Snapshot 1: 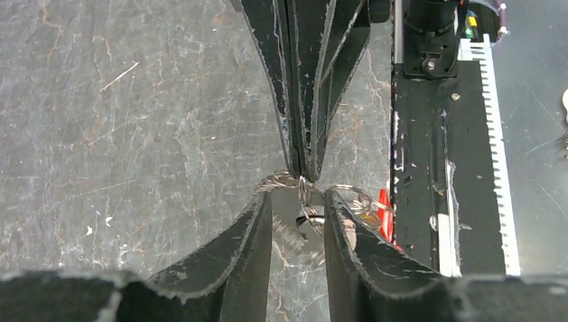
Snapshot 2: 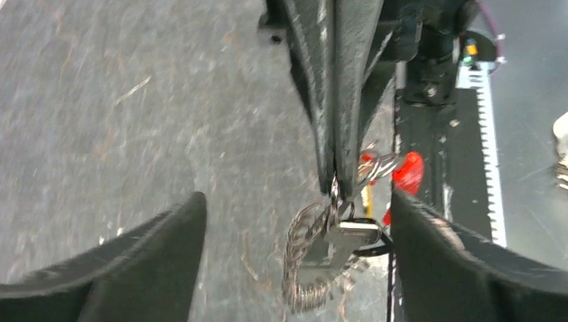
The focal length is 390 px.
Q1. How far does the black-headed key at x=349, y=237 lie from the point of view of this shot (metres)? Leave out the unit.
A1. 0.154

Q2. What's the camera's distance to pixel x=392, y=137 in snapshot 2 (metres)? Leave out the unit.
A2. 0.516

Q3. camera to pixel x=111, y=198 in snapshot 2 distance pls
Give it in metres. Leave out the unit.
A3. 0.519

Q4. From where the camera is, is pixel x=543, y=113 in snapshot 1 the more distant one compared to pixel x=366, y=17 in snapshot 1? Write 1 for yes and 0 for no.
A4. 1

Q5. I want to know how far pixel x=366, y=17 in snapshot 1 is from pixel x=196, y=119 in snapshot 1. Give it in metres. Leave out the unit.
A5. 0.383

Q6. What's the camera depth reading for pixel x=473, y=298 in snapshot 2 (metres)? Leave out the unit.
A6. 0.076

